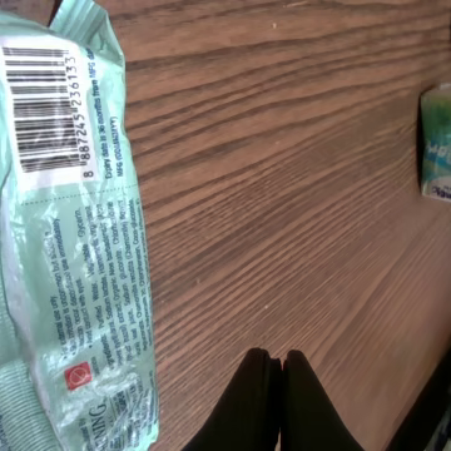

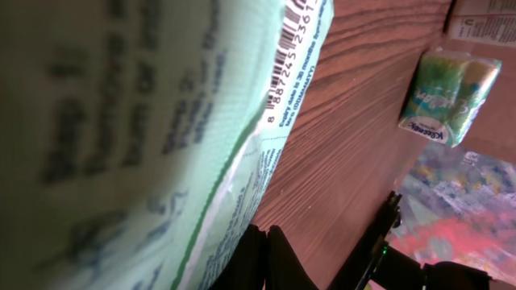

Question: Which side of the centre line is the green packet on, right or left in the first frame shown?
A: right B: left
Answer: B: left

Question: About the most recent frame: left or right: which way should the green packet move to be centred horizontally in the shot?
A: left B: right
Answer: A: left

